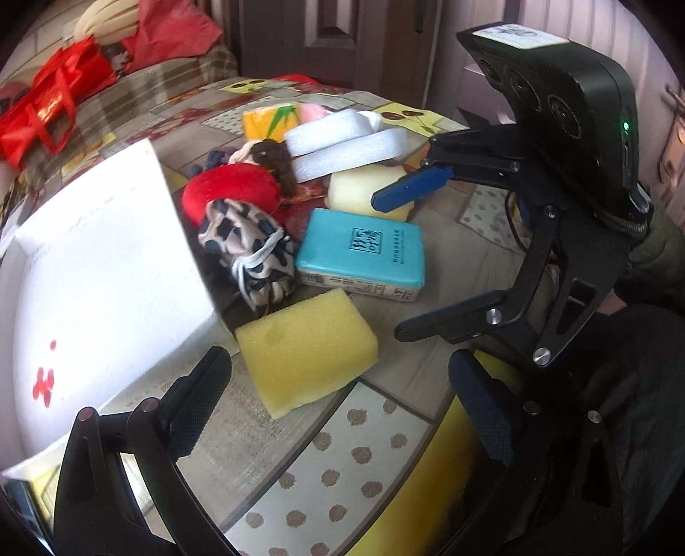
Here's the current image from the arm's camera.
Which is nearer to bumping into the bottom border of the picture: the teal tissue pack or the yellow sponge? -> the yellow sponge
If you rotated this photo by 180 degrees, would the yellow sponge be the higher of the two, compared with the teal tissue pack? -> yes
